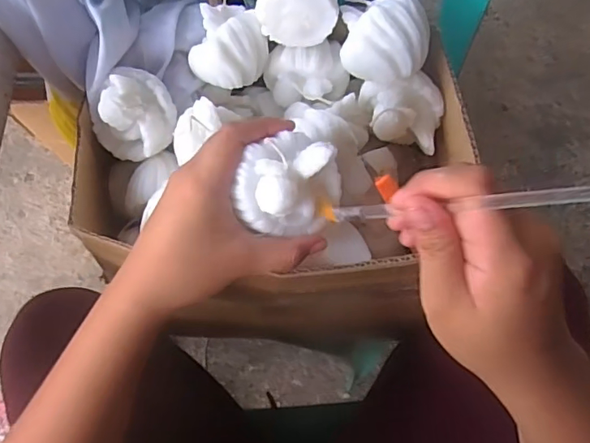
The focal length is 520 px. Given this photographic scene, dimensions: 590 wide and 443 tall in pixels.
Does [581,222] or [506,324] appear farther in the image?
[581,222]

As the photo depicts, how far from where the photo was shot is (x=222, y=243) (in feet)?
0.984

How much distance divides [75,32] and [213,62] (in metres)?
0.116

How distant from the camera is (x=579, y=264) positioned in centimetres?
99.9

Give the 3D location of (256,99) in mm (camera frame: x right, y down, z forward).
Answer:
(-36, -111, 464)

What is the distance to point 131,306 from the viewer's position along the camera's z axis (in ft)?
0.960

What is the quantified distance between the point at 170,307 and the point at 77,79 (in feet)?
0.778

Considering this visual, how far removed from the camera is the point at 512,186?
1075 millimetres

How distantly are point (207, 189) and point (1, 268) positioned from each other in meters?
0.891

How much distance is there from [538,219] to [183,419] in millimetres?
350

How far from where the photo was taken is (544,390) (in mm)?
262

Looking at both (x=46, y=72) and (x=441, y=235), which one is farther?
(x=46, y=72)

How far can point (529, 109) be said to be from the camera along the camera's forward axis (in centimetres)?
110.4

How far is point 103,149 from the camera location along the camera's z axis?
42.8 centimetres

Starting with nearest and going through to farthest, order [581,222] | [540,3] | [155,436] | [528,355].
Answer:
1. [528,355]
2. [155,436]
3. [581,222]
4. [540,3]

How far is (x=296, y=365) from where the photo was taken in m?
0.970

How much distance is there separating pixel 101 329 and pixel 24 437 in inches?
2.74

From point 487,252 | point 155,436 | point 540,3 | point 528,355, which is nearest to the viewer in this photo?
point 487,252

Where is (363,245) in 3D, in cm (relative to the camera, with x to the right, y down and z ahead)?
(4.9, 1.7, 37.9)

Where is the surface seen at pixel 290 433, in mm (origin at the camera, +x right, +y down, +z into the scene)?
(-4, 191, 471)

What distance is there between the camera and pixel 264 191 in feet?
0.991

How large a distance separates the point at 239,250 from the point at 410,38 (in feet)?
0.700

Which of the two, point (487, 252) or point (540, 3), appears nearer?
point (487, 252)
